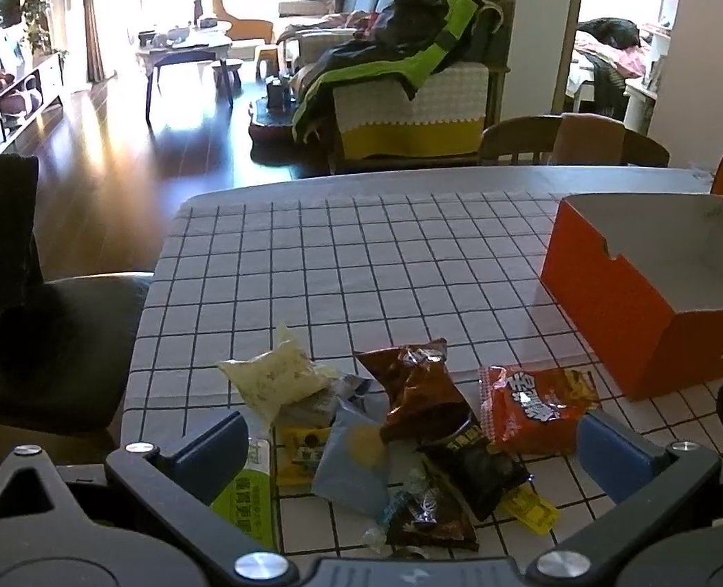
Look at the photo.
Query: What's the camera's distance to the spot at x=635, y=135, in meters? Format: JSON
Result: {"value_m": 0.966}
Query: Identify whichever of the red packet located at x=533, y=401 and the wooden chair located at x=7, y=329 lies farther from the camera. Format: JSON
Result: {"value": "wooden chair"}
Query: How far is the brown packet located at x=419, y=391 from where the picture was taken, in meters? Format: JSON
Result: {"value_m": 0.388}
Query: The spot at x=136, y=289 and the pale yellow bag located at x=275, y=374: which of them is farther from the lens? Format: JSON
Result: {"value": "spot at x=136, y=289"}
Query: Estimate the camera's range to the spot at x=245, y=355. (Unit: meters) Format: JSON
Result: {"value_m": 0.480}
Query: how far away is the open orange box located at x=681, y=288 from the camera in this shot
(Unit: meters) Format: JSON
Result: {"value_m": 0.562}
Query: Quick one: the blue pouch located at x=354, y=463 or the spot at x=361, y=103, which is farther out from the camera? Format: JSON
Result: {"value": "spot at x=361, y=103"}
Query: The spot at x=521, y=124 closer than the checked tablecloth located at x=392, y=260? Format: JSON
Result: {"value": false}
